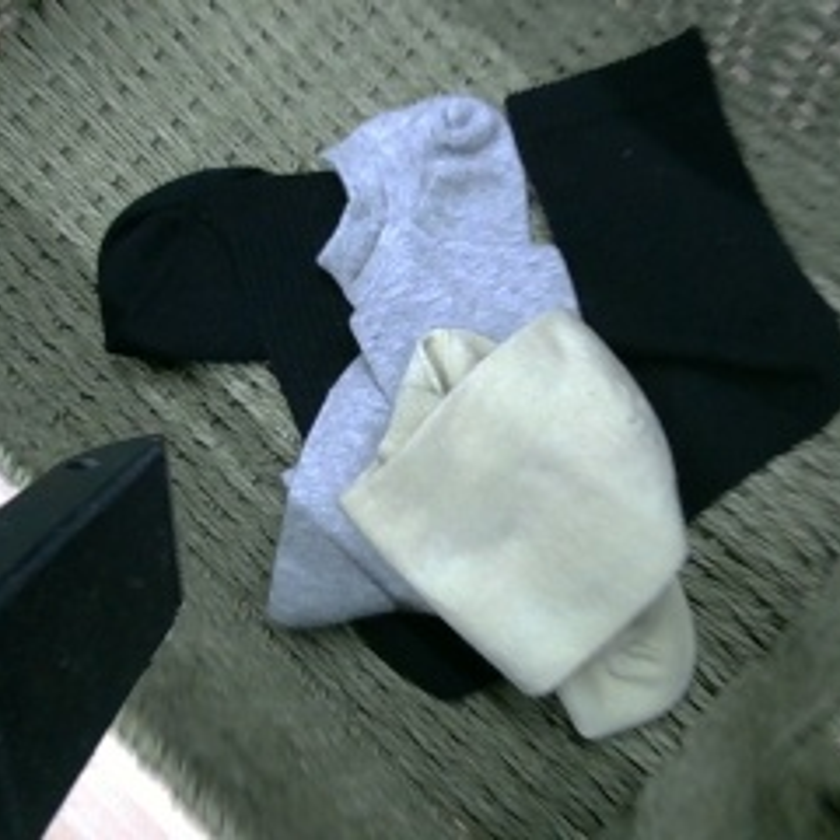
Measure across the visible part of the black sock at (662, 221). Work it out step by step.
Real size ≈ 14.9 cm
Edge pixels: (589, 70), (776, 454)
Size in pixels = √((776 - 589)² + (454 - 70)²) = 427 px
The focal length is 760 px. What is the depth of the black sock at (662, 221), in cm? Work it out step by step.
Distance from the camera = focal length · real size / size in pixels = 760 · 14.9 / 427 = 26.5 cm
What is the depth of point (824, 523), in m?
0.241
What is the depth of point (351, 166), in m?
0.258
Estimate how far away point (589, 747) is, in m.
0.234
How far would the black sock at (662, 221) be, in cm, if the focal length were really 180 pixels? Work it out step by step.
Distance from the camera = focal length · real size / size in pixels = 180 · 14.9 / 427 = 6.3 cm
